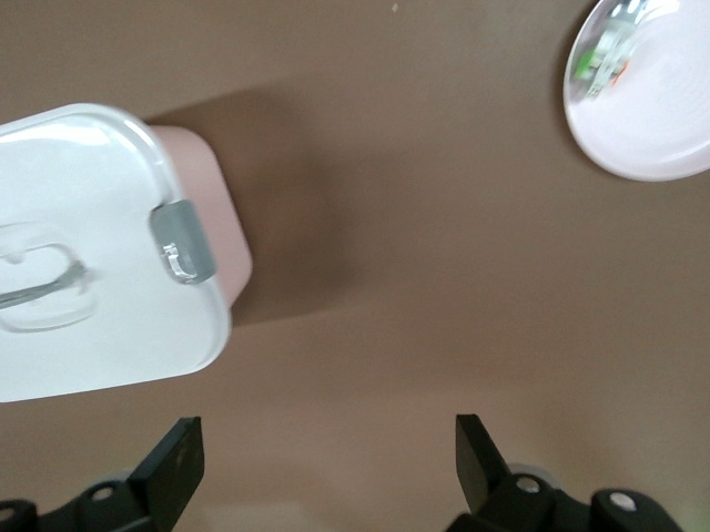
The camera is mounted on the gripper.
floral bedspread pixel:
floral bedspread not visible
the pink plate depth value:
387 mm
